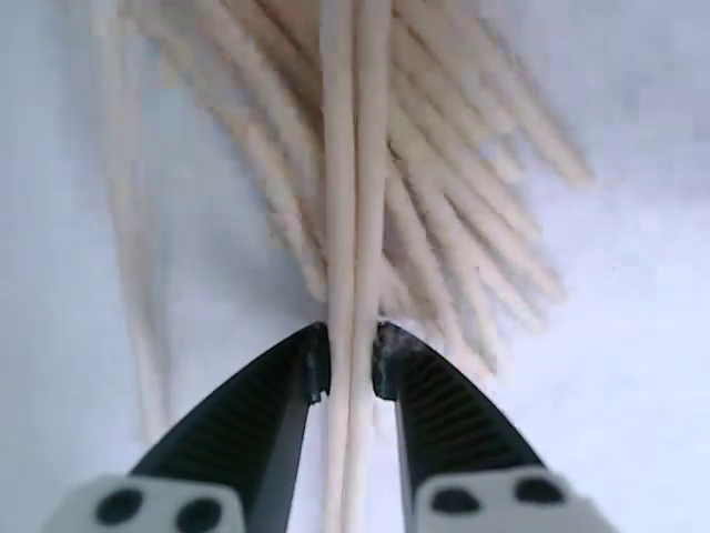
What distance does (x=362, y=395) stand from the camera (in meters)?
0.136

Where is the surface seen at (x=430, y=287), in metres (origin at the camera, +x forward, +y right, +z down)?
(0.127, 0.017, 0.005)

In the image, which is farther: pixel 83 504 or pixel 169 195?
pixel 169 195

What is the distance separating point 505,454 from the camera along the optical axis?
0.086 m

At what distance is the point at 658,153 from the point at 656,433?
8.3cm

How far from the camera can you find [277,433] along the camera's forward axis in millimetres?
94

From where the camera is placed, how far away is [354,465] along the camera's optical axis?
145 mm

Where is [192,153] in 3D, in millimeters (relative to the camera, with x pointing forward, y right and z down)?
(120, -41, -27)

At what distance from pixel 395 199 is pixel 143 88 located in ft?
0.206

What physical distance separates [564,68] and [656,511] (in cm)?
13.8

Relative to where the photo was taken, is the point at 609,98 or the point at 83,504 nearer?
the point at 83,504

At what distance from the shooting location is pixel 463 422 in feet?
0.309

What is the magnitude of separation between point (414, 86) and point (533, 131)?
0.094 ft

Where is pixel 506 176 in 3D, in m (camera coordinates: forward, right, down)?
(0.116, 0.033, -0.021)

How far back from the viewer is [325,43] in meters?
0.104

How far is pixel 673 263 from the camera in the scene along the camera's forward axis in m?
0.128

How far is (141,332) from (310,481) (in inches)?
2.68

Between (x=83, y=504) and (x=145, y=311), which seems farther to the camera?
(x=145, y=311)

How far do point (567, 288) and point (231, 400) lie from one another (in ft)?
0.286

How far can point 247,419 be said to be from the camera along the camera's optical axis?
96 mm

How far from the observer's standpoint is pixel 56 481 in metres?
0.146
